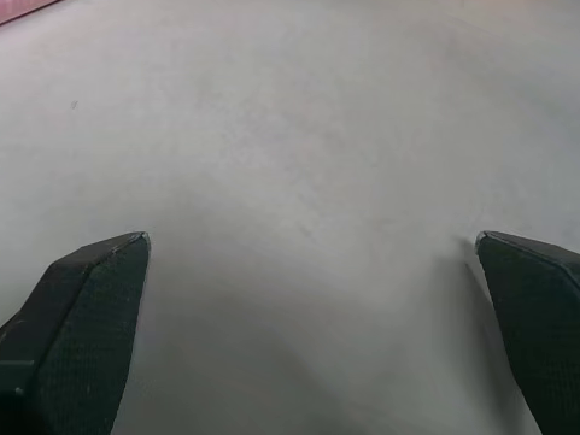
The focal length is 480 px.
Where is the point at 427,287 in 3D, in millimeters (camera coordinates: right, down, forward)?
(30, 15, 105)

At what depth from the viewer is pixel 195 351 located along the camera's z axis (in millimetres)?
89

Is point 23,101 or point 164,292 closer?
point 164,292

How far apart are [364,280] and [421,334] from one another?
0.016 meters

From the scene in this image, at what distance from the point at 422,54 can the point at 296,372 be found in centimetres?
10.9

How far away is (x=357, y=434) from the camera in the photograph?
86 millimetres

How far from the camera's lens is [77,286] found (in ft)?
0.248

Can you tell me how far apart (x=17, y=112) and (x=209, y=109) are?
0.050 meters

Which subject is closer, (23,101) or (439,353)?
(439,353)

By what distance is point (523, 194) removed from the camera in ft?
0.401

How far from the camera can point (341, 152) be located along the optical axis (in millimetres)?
125

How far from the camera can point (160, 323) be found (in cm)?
9.0

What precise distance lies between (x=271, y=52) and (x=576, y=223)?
0.312 feet

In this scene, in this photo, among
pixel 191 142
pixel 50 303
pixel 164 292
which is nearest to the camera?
pixel 50 303

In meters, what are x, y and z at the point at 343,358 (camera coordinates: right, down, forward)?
(0.010, 0.028, 0.094)

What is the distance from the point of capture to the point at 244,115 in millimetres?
129

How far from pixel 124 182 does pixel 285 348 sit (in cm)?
5.5

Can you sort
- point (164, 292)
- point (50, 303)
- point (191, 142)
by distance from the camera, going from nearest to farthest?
point (50, 303)
point (164, 292)
point (191, 142)

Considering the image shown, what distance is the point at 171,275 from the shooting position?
98 mm

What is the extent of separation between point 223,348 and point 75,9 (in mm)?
120

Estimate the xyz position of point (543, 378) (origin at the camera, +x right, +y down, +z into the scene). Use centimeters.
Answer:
(4.1, 2.6, 7.7)

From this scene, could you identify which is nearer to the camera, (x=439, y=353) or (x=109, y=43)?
(x=439, y=353)

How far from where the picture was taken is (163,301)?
9.3 centimetres
